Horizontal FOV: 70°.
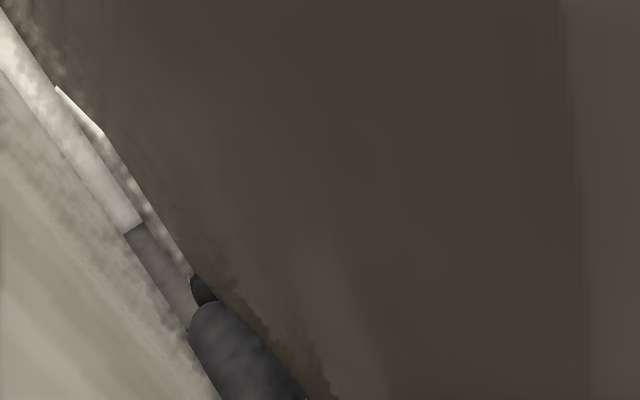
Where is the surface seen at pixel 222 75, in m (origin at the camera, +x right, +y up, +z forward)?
(-0.050, 0.064, 0.238)

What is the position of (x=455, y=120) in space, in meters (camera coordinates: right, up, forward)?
(0.035, 0.021, 0.119)

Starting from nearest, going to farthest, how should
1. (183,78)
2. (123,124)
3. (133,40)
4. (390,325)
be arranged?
(390,325)
(183,78)
(133,40)
(123,124)

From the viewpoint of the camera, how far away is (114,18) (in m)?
0.357

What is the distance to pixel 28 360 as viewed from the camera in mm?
124

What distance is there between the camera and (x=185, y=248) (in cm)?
113.4

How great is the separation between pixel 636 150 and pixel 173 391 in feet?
1.110

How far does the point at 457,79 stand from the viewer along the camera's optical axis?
0.111 metres

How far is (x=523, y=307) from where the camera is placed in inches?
5.60

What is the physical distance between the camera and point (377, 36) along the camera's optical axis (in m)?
0.125

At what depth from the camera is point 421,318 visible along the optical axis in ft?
0.691

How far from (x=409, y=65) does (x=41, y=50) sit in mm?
1391

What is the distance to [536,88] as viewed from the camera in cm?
9.5

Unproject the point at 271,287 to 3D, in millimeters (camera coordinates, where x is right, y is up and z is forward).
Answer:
(-50, -91, 478)

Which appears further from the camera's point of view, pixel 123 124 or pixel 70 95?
pixel 70 95

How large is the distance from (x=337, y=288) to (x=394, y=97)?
0.178 metres

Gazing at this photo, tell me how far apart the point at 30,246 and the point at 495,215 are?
207 mm

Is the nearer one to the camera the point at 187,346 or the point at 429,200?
the point at 429,200

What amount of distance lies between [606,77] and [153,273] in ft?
6.579

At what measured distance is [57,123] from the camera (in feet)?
6.227

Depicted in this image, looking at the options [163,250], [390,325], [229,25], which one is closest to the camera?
[229,25]

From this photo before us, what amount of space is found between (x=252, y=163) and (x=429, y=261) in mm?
145

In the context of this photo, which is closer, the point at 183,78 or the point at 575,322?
the point at 575,322
